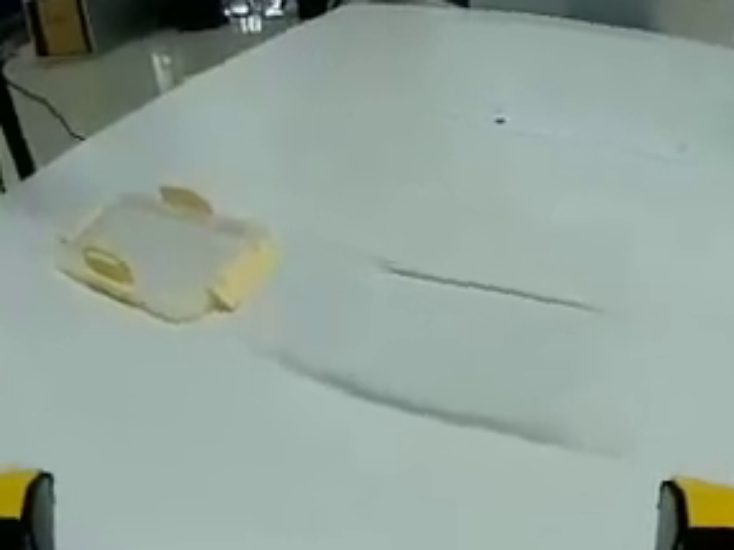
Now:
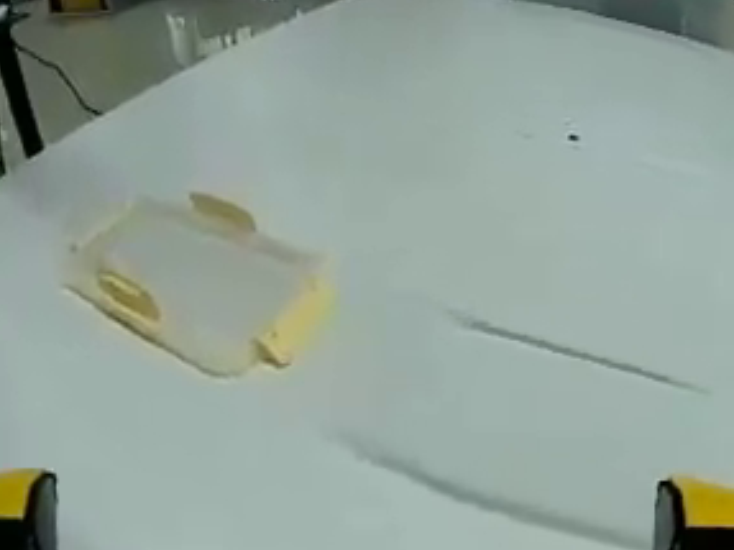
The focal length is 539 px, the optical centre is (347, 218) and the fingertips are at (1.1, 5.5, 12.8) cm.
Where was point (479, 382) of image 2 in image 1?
[404, 314]
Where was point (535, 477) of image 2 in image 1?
[458, 385]
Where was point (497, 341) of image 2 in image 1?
[421, 283]
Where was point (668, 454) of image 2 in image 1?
[591, 367]
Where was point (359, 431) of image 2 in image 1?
[298, 356]
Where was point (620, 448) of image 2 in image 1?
[541, 362]
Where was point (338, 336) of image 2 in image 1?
[282, 286]
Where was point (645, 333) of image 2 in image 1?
[568, 272]
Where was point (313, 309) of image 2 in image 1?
[258, 265]
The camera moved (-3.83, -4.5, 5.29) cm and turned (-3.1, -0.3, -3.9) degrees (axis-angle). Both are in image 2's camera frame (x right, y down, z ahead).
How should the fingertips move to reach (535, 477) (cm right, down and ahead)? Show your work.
In image 1: (458, 385)
Lens distortion: too large to triangulate
Depth ~ 23.0 cm
Right of the camera ~ 9.2 cm
Down from the camera ~ 12.6 cm
Offset = (right, down, depth) - fingertips = (9.2, 12.6, 23.0) - (1.1, 5.5, 12.8) = (8.1, 7.1, 10.2) cm
Between the fingers? no
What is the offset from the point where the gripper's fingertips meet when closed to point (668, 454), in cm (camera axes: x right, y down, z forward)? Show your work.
In image 1: (591, 367)
Lens distortion: too large to triangulate
Depth ~ 22.8 cm
Right of the camera ~ 16.9 cm
Down from the camera ~ 12.5 cm
Offset = (right, down, depth) - fingertips = (16.9, 12.5, 22.8) - (1.1, 5.5, 12.8) = (15.8, 7.0, 10.0) cm
Between the fingers? no
